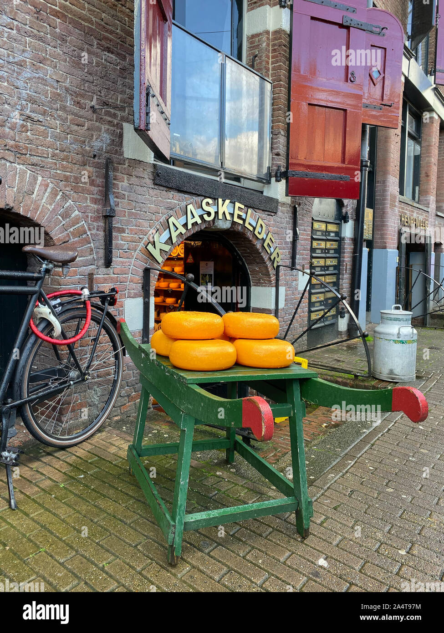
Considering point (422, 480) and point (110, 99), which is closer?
point (422, 480)

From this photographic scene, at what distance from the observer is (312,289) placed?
8.15 meters

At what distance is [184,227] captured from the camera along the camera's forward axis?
4980 millimetres

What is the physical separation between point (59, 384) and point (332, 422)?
125 inches

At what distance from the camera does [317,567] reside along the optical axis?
219cm

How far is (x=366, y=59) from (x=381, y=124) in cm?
127

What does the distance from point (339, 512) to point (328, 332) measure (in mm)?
6497

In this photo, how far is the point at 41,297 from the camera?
324 centimetres

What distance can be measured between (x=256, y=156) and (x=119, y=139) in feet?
9.45

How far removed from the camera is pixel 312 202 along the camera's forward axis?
7664 mm

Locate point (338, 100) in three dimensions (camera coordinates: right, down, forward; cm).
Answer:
(185, -344, 683)

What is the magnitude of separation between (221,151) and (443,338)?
7.01 metres

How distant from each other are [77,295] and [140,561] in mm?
2143

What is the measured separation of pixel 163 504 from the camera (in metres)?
2.24

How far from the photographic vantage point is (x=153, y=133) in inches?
143

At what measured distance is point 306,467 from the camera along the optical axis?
11.2 ft

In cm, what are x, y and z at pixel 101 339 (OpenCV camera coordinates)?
(-115, 22, 411)

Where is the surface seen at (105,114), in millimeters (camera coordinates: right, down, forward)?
(-1100, -1906, 4047)

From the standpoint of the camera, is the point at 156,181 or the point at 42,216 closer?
the point at 42,216

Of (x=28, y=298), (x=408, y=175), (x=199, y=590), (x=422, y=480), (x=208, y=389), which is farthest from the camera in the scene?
(x=408, y=175)

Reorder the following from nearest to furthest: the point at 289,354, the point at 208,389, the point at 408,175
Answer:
the point at 289,354 → the point at 208,389 → the point at 408,175

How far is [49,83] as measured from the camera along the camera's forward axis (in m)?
3.60

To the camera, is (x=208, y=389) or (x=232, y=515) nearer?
(x=232, y=515)
